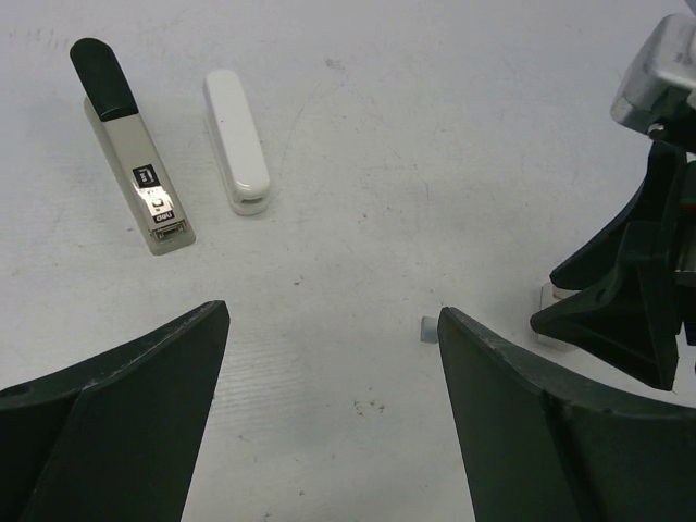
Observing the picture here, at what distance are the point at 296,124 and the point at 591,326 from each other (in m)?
0.280

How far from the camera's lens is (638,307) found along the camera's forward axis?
0.674 feet

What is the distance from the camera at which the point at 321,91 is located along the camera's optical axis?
0.403m

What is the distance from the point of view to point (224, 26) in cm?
40.6

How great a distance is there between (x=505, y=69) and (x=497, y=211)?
0.202 meters

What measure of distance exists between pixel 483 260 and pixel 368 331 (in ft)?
0.415

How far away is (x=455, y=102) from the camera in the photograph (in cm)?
44.2

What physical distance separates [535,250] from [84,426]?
0.388 metres

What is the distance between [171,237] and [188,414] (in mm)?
204

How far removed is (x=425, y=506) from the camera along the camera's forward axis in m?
0.280

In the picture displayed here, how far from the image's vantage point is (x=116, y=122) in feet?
0.927

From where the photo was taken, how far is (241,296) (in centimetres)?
30.5

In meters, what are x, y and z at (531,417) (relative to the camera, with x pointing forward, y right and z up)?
(0.075, 0.033, -0.027)

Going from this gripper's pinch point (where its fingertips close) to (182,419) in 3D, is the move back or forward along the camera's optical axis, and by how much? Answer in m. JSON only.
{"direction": "back", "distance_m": 0.038}

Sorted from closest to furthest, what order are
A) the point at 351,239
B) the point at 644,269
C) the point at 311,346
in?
1. the point at 644,269
2. the point at 311,346
3. the point at 351,239

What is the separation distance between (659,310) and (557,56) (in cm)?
46.1

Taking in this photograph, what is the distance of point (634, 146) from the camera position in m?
0.489

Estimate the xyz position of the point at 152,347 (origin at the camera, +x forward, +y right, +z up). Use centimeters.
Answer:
(10.0, -4.6, -1.9)

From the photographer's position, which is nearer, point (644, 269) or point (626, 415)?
point (626, 415)

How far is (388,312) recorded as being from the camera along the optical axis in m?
0.329

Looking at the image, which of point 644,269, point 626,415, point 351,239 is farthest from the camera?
point 351,239

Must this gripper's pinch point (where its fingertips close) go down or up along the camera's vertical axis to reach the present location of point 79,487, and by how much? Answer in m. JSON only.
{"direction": "down", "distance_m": 0.020}

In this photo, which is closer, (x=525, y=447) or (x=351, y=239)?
(x=525, y=447)

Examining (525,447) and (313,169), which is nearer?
(525,447)

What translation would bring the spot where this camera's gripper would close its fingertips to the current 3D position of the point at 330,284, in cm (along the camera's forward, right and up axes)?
(17.7, -0.7, 0.3)

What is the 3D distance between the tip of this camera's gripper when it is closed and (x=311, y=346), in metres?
0.160

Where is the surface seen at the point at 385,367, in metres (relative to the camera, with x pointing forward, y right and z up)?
(0.311, 0.029, -0.073)
